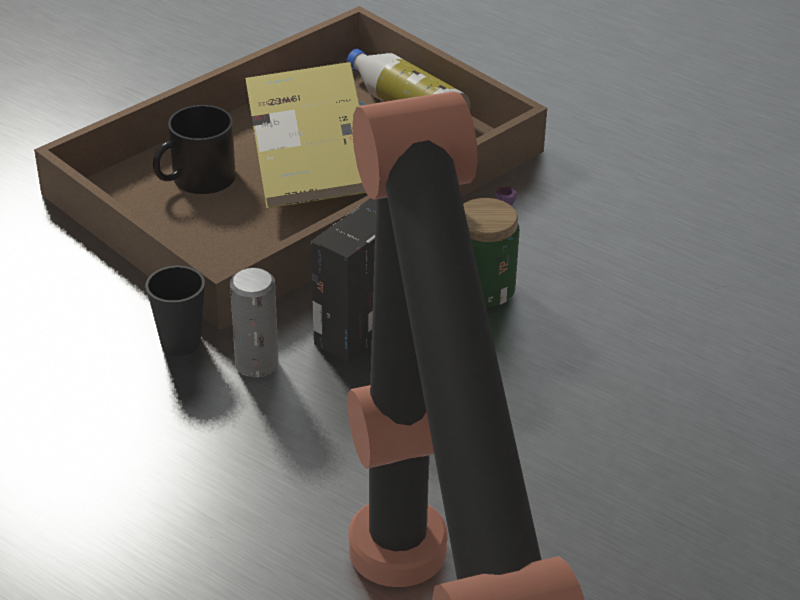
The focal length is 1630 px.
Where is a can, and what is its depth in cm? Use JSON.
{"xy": [254, 322], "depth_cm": 192.3}
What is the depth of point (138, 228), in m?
2.095
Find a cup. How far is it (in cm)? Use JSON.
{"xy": [177, 307], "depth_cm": 195.2}
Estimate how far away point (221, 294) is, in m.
2.020
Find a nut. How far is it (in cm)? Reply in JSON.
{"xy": [506, 195], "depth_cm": 228.4}
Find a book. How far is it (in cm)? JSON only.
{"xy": [305, 134], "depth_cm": 224.0}
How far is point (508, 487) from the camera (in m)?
1.159
